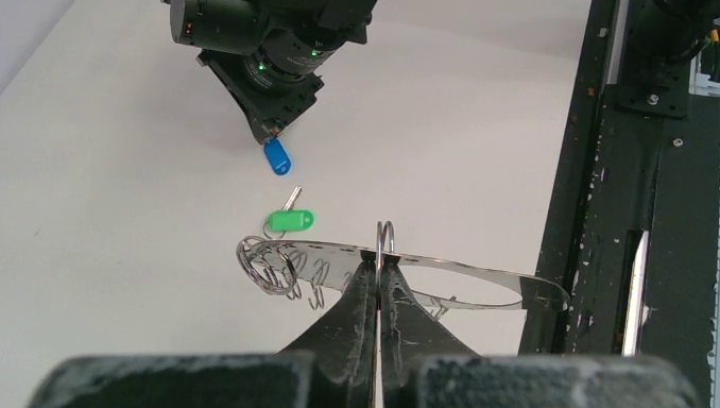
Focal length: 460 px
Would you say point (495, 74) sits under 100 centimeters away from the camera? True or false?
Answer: true
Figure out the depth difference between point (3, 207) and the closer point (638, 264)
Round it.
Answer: ~14 centimeters
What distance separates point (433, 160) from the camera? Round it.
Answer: ~49 centimeters
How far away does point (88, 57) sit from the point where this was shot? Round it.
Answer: ~64 centimeters
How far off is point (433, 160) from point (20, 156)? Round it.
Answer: ~50 centimeters
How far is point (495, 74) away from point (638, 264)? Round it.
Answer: ~26 centimeters
